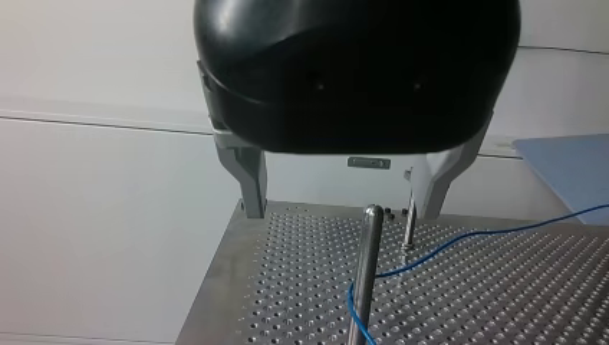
Which of the two, the surface at (x=16, y=120) or the upright post @ (x=368, y=266), is further from the camera? Reply in plain English.
Answer:
the surface at (x=16, y=120)
Which of the two, the surface at (x=217, y=260) or the surface at (x=78, y=258), is further from the camera? Reply in plain English.
Answer:
the surface at (x=78, y=258)
Which of the two, the surface at (x=237, y=321) or the surface at (x=59, y=117), is further from the camera? Reply in plain English.
Answer:
the surface at (x=59, y=117)
how far away is the surface at (x=499, y=160) from the camera in this shot
Reply in plain English.
Answer:
The depth is 119 cm.
In this picture, how far from the camera is the surface at (x=3, y=266)? Reply in plain English.
Answer:
Roughly 128 cm from the viewpoint.
Give me the direct distance from the upright post @ (x=368, y=266) to the surface at (x=16, y=120). Reply in plain English.
Answer:
Close to 122 cm.
What is the true 3D distance from the surface at (x=499, y=160) to the surface at (x=237, y=321)? Reply in plain English.
Answer:
Just about 100 cm.
